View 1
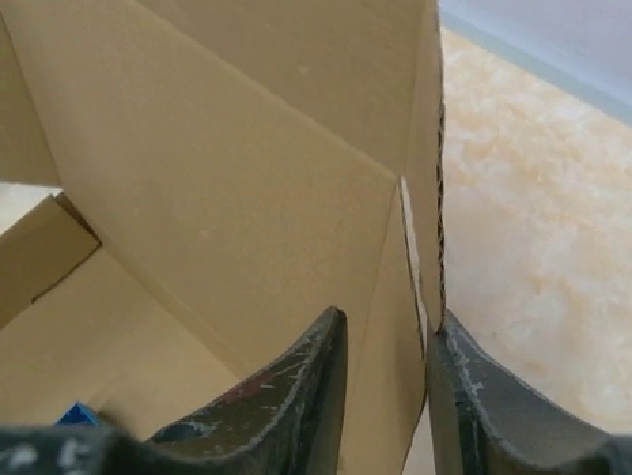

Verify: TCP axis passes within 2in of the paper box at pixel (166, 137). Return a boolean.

false

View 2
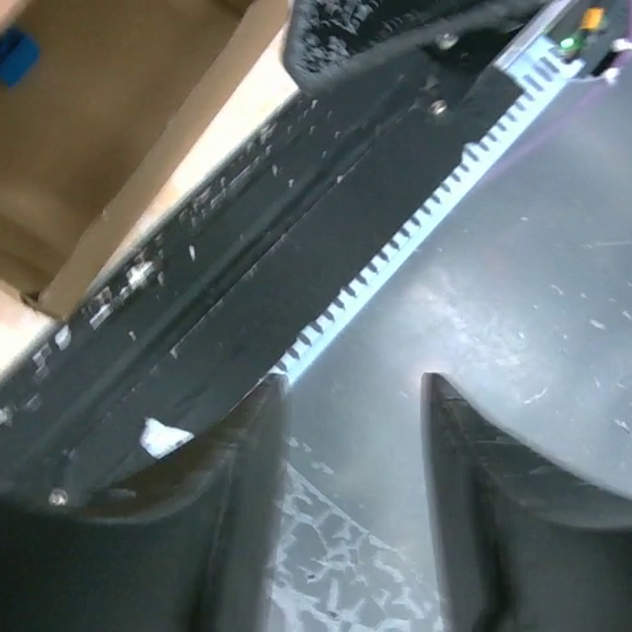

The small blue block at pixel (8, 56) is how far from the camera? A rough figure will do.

14in

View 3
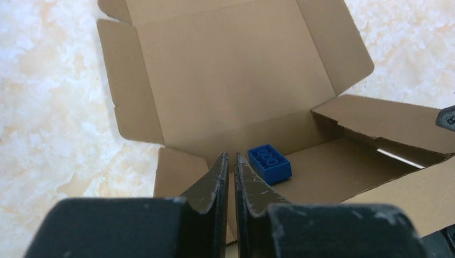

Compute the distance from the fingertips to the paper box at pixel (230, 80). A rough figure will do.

8in

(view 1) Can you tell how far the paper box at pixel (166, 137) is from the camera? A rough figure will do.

9in

